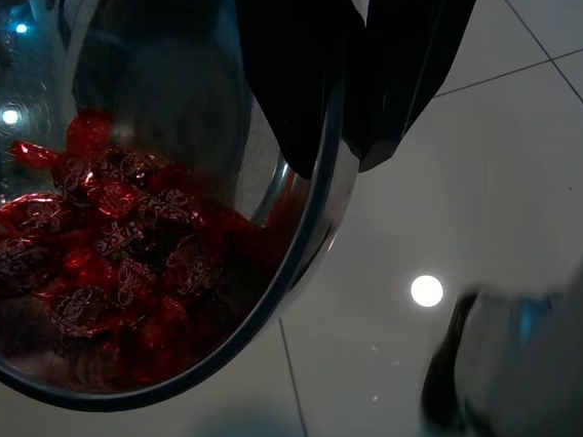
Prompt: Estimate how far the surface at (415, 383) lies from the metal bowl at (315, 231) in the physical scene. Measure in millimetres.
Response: 588 millimetres

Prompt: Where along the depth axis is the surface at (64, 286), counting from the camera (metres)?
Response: 0.146 metres

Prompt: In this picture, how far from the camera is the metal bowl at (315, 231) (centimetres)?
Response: 7.9 centimetres

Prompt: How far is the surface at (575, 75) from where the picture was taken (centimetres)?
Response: 66.1 centimetres

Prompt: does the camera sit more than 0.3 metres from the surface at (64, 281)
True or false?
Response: false

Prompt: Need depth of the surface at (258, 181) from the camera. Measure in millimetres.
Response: 137 millimetres

